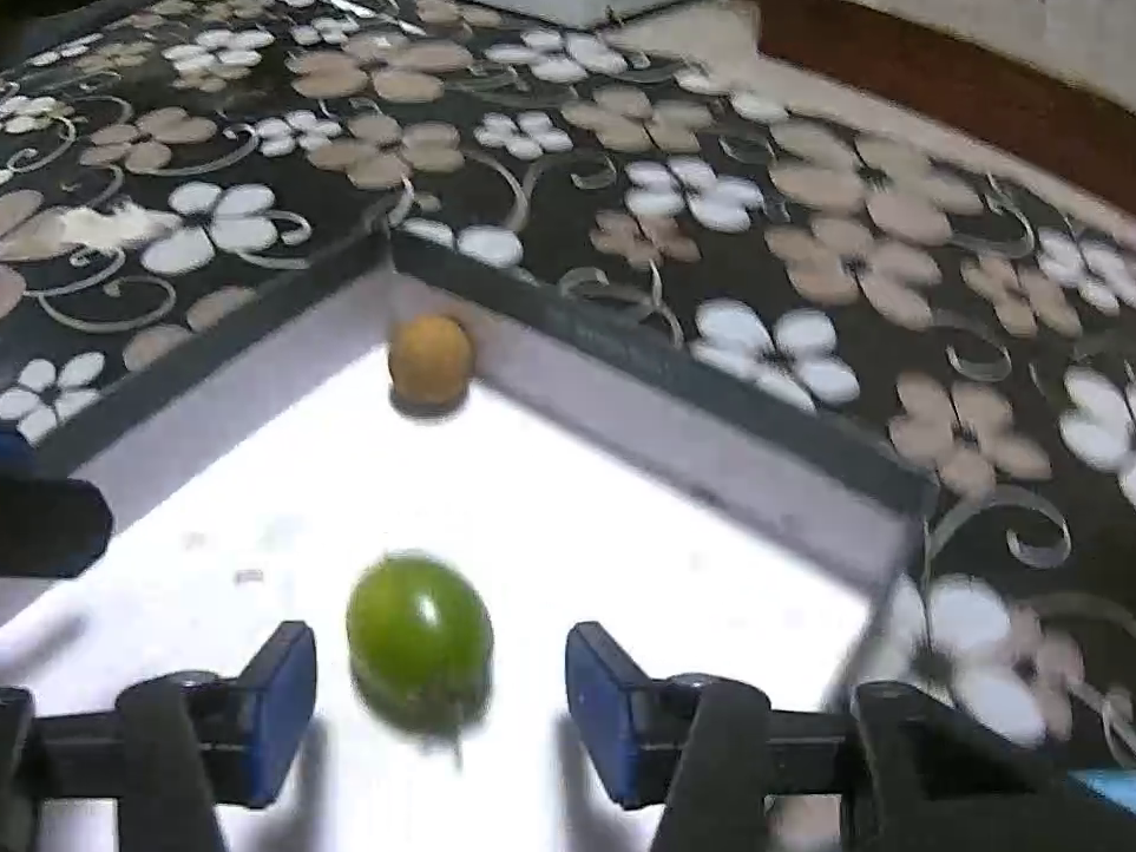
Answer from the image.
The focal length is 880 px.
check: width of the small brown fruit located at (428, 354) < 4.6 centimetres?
Yes.
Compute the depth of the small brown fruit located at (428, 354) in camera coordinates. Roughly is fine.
About 25 centimetres.
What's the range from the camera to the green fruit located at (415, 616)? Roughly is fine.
About 15 centimetres.
